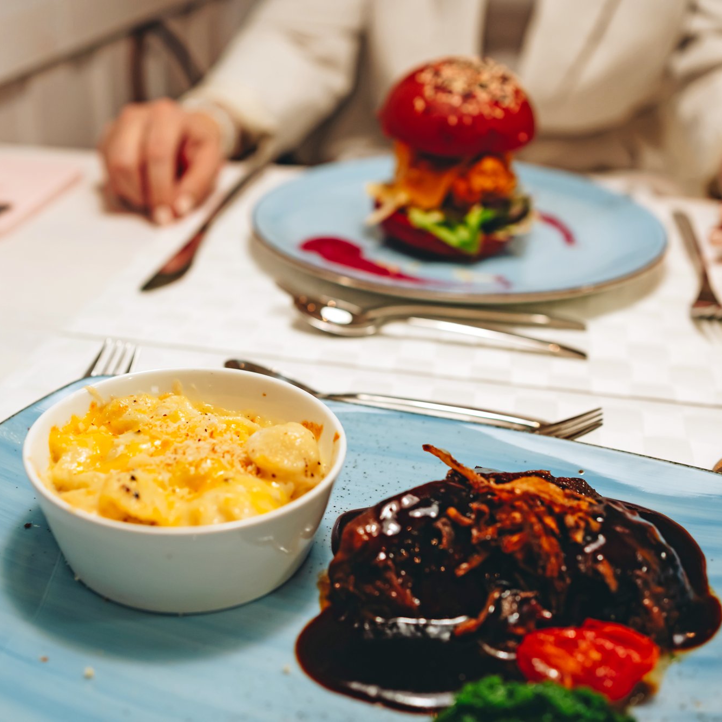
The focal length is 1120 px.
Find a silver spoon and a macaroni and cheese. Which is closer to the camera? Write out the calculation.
Silver spoon: pixel (372, 325), depth ≈ 62.4 cm
Macaroni and cheese: pixel (179, 462), depth ≈ 40.7 cm
Depths: 40.7 < 62.4
Closer: macaroni and cheese
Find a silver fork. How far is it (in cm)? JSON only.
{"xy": [444, 410], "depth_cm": 51.6}
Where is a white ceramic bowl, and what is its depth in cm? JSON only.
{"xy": [189, 549], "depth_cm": 37.2}
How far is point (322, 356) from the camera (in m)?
0.598
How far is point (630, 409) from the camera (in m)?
0.550
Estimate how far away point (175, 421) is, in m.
0.431
